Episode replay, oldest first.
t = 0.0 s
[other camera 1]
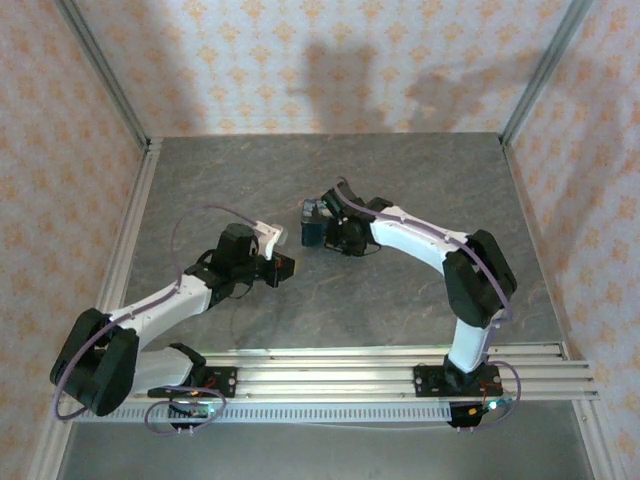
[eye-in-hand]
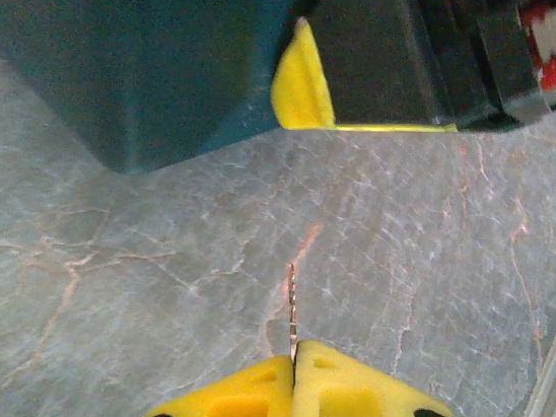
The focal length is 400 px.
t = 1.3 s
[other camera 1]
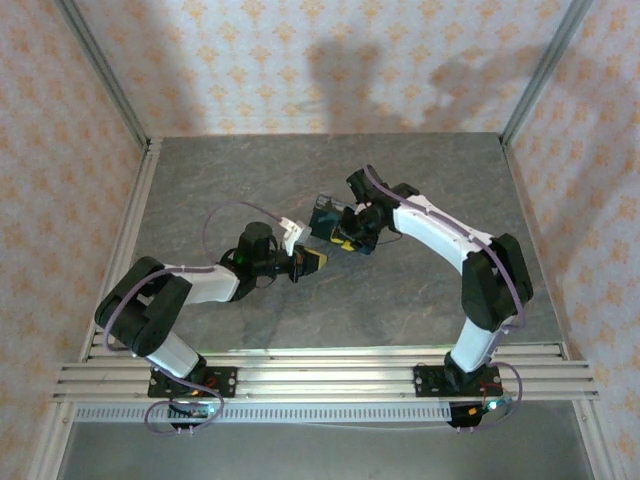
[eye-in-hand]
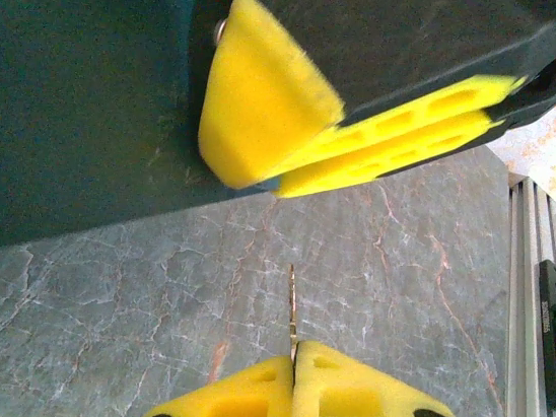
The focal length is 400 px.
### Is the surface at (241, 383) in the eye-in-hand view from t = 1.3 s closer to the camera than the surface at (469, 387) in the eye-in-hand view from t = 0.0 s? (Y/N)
Y

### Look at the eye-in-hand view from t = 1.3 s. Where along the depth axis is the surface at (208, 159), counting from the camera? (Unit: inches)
3.7 inches

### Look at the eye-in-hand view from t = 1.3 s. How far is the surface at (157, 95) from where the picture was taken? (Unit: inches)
3.7 inches

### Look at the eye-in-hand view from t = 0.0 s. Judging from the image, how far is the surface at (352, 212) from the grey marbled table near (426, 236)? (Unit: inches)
2.6 inches

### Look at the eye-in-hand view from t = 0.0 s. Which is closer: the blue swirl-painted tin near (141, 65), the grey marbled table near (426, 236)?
the blue swirl-painted tin

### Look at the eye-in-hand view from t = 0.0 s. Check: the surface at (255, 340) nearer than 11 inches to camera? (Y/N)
Y

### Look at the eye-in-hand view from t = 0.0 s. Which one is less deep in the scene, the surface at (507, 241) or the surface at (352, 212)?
the surface at (352, 212)

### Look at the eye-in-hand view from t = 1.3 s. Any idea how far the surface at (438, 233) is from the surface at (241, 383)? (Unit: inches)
13.0 inches

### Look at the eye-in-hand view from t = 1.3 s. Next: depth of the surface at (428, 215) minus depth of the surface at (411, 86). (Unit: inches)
12.1 inches

